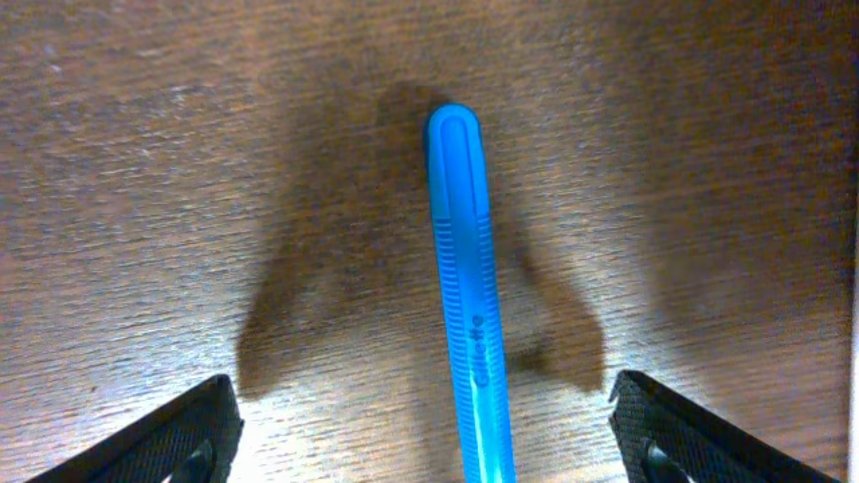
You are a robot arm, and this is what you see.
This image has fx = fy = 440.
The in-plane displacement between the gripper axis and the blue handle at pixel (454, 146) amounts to 0.5 cm right and 5.3 cm up.
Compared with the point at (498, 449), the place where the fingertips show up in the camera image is higher.
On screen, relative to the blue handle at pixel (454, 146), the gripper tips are lower.
